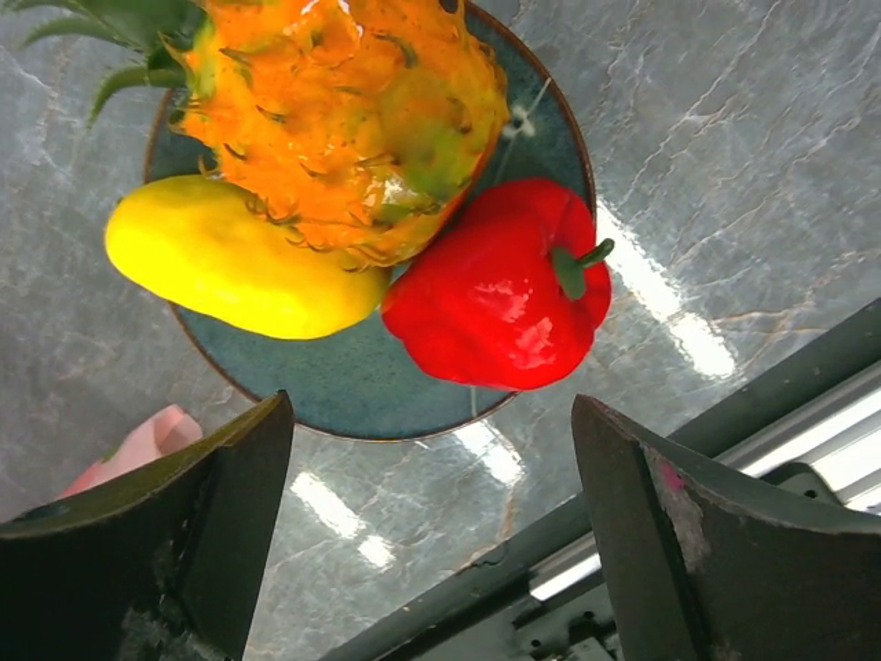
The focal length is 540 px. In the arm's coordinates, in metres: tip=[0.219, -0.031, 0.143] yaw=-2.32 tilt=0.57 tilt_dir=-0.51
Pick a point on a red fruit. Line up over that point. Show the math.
Red fruit: pixel (496, 282)
Going straight down, the gripper lands at: (454, 342)
Gap right in the image ≈ 0.014 m
Gap up in the image ≈ 0.026 m
Image right, in the arm's axes = (cos(yaw), sin(yaw)) = (cos(-2.32), sin(-2.32)) = (-0.681, -0.732)
Image up, in the arm's axes = (-sin(yaw), cos(yaw)) = (0.732, -0.681)
Move = gap right * image right + gap up * image up = 0.014 * (-0.681, -0.732) + 0.026 * (0.732, -0.681) = (0.009, -0.028) m
Target = tip + move = (0.219, -0.031) + (0.009, -0.028) = (0.228, -0.059) m
Length of the move = sqrt(0.009^2 + (-0.028)^2) = 0.029 m
Lined up already (within 0.02 m)? 0.029 >= 0.02, so no
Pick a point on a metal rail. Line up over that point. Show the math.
Metal rail: pixel (567, 572)
Going straight down, the gripper lands at: (454, 342)
Gap right in the image ≈ 0.060 m
Gap up in the image ≈ -0.173 m
Image right, in the arm's axes = (cos(yaw), sin(yaw)) = (cos(-2.32), sin(-2.32)) = (-0.681, -0.732)
Image up, in the arm's axes = (-sin(yaw), cos(yaw)) = (0.732, -0.681)
Move = gap right * image right + gap up * image up = 0.060 * (-0.681, -0.732) + (-0.173) * (0.732, -0.681) = (-0.167, 0.074) m
Target = tip + move = (0.219, -0.031) + (-0.167, 0.074) = (0.052, 0.043) m
Length of the move = sqrt((-0.167)^2 + 0.074^2) = 0.183 m
Lined up already (within 0.02 m)? 0.183 >= 0.02, so no
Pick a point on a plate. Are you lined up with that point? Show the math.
Plate: pixel (331, 386)
Going straight down, the gripper lands at: (454, 342)
Gap right in the image ≈ -0.073 m
Gap up in the image ≈ -0.048 m
Image right, in the arm's axes = (cos(yaw), sin(yaw)) = (cos(-2.32), sin(-2.32)) = (-0.681, -0.732)
Image up, in the arm's axes = (-sin(yaw), cos(yaw)) = (0.732, -0.681)
Move = gap right * image right + gap up * image up = -0.073 * (-0.681, -0.732) + (-0.048) * (0.732, -0.681) = (0.015, 0.086) m
Target = tip + move = (0.219, -0.031) + (0.015, 0.086) = (0.234, 0.055) m
Length of the move = sqrt(0.015^2 + 0.086^2) = 0.087 m
Lined up (within 0.02 m)? 0.087 >= 0.02, so no
